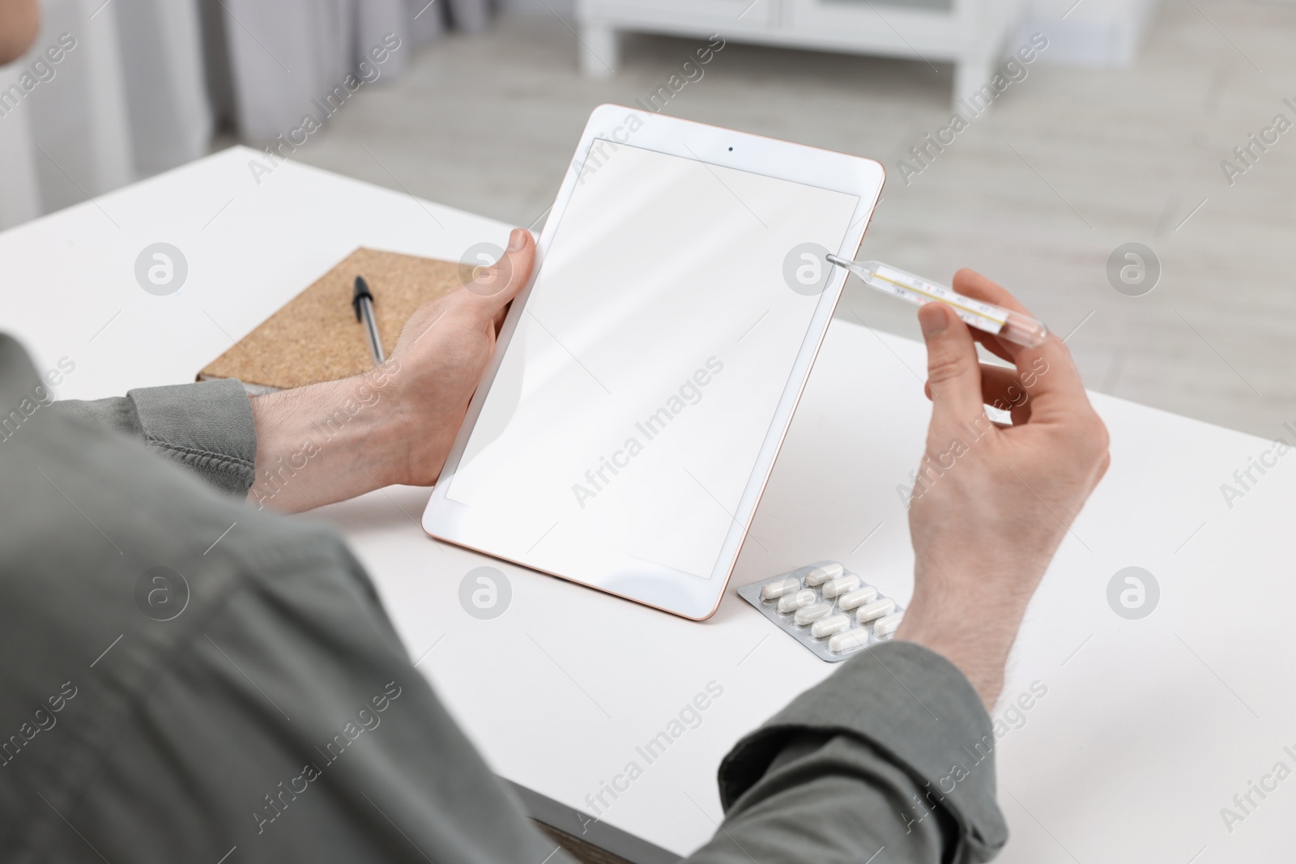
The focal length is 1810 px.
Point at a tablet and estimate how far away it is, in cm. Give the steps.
Pixel: (656, 358)
Edge pixels: (547, 572), (761, 140)
Span in the image = √((761 − 547)² + (572 − 140)²) = 482 px
Physical span ≈ 24.6 cm
Distance = focal length × physical span / span in the image = 1810 × 24.6 / 482 = 92.4 cm
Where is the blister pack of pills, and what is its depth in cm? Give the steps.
Pixel: (826, 609)
Edge pixels: (739, 589), (898, 626)
Span in the image = √((898 − 739)² + (626 − 589)²) = 163 px
Physical span ≈ 7.9 cm
Distance = focal length × physical span / span in the image = 1810 × 7.9 / 163 = 87.7 cm
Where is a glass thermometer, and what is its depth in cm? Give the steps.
Pixel: (950, 298)
Edge pixels: (829, 257), (1046, 337)
Span in the image = √((1046 − 829)² + (337 − 257)²) = 231 px
Physical span ≈ 10.9 cm
Distance = focal length × physical span / span in the image = 1810 × 10.9 / 231 = 85.4 cm
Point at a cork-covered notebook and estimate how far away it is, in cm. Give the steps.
Pixel: (334, 321)
Edge pixels: (198, 378), (453, 261)
Span in the image = √((453 − 198)² + (378 − 261)²) = 281 px
Physical span ≈ 16.5 cm
Distance = focal length × physical span / span in the image = 1810 × 16.5 / 281 = 106.3 cm
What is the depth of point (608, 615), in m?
0.869
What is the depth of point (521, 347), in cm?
95.2
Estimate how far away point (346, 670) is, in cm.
56.3
